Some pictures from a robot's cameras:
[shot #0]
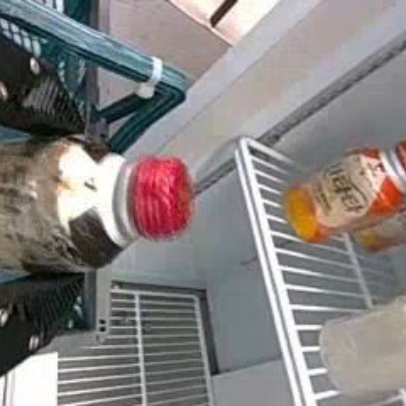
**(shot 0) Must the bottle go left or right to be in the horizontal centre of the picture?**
left

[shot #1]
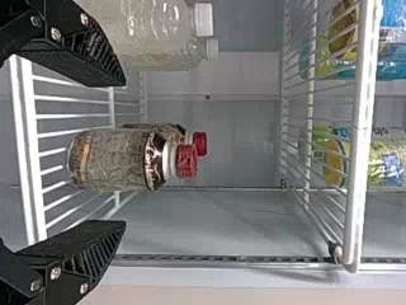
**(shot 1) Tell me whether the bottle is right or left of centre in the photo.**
left

